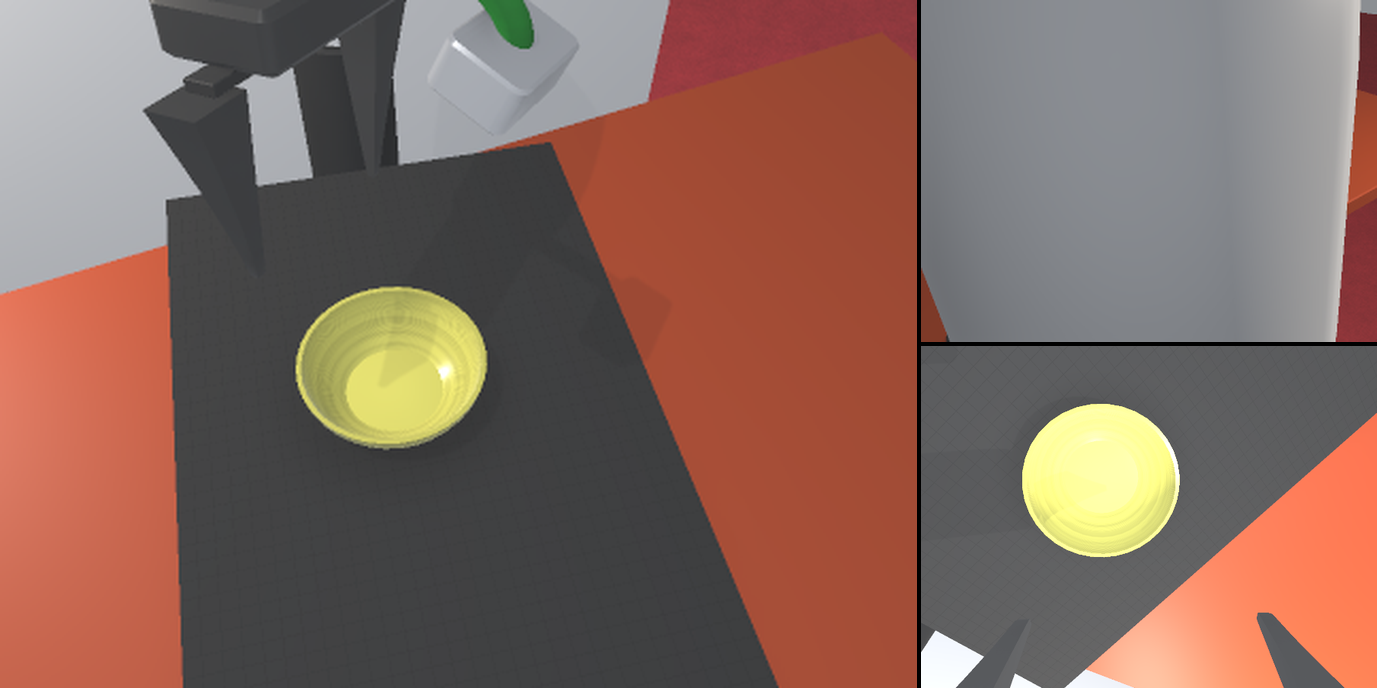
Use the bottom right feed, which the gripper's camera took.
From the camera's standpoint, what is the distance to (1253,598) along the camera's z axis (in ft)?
1.10

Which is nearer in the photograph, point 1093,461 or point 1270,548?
point 1093,461

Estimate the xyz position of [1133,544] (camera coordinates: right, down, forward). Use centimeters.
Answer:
(-1.3, 2.3, 23.9)

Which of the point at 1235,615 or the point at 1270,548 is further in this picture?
the point at 1235,615

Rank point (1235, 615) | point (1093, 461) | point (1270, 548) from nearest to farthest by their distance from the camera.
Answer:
1. point (1093, 461)
2. point (1270, 548)
3. point (1235, 615)

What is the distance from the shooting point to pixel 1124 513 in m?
0.26

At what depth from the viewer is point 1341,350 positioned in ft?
0.84

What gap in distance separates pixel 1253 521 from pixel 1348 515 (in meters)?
0.12

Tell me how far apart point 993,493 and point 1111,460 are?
0.326 ft

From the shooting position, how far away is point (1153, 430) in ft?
0.69

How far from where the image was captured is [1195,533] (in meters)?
0.29

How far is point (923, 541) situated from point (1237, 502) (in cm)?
27.8

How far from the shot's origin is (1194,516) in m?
0.28

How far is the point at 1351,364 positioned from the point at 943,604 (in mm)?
424

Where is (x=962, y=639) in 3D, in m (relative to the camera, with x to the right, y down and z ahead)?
(-0.176, 0.116, 0.270)

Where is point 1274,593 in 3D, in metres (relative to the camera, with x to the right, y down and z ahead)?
(0.148, 0.090, 0.341)

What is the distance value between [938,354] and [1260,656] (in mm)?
445

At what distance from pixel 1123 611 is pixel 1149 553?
0.227ft

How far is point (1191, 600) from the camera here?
31.7 cm

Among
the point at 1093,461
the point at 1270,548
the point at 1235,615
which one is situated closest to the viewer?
the point at 1093,461

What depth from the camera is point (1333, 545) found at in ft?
1.10

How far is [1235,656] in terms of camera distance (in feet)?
1.19
